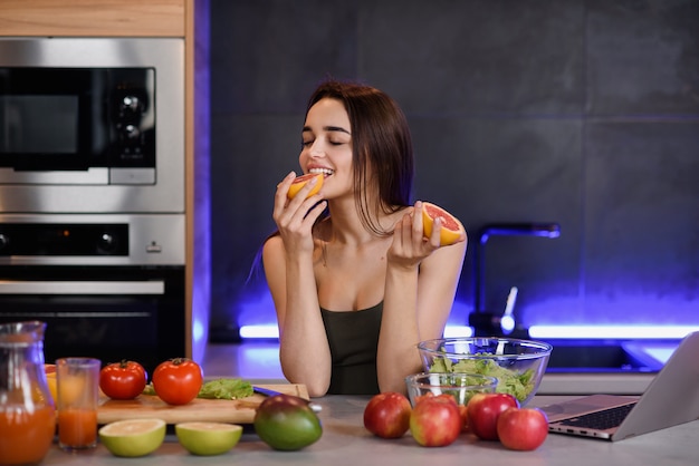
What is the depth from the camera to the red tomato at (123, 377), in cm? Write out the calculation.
Edge pixels: (99, 380), (146, 380)
Actual size parallel to the image plane ≈ 8.8 cm
Size in pixels = 146 − 99 = 47 px
Focal length ≈ 930 px
Depth = focal length × actual size / size in pixels = 930 × 8.8 / 47 = 174.1 cm
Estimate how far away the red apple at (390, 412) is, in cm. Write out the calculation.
Edge pixels: (363, 415), (410, 415)
Actual size parallel to the image plane ≈ 7.9 cm
Size in pixels = 410 − 363 = 47 px
Depth = focal length × actual size / size in pixels = 930 × 7.9 / 47 = 156.3 cm
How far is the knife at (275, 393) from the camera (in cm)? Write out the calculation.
Edge pixels: (252, 387), (322, 409)
Actual size parallel to the image plane ≈ 14.2 cm
Size in pixels = √((322 − 252)² + (409 − 387)²) = 73 px
Depth = focal length × actual size / size in pixels = 930 × 14.2 / 73 = 180.9 cm
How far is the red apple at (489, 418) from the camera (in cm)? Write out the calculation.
Edge pixels: (467, 406), (519, 406)
Actual size parallel to the image plane ≈ 8.7 cm
Size in pixels = 519 − 467 = 52 px
Depth = focal length × actual size / size in pixels = 930 × 8.7 / 52 = 155.6 cm
